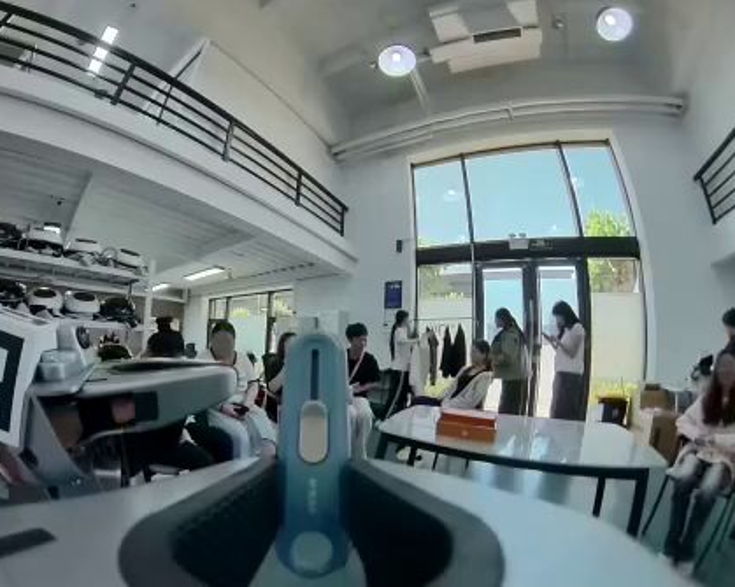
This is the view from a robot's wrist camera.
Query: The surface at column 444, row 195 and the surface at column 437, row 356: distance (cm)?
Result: 274.1 centimeters
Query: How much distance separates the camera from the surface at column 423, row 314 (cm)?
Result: 435.6 centimeters
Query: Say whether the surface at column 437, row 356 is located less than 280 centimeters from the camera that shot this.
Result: no
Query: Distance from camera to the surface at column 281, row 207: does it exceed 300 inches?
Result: no
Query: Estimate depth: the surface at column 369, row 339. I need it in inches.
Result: 169.1 inches
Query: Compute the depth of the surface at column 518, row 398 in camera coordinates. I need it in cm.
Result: 294.9 centimeters
